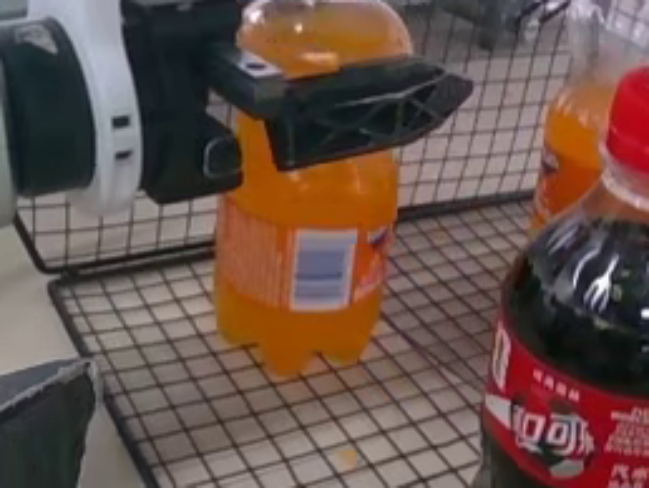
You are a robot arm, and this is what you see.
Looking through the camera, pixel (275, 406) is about 34.6 centimeters away.
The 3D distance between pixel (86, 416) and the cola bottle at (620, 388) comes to 15.5 centimeters.
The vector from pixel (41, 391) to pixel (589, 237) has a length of 17.0 centimeters.
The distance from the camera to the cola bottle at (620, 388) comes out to 22.2 centimeters.
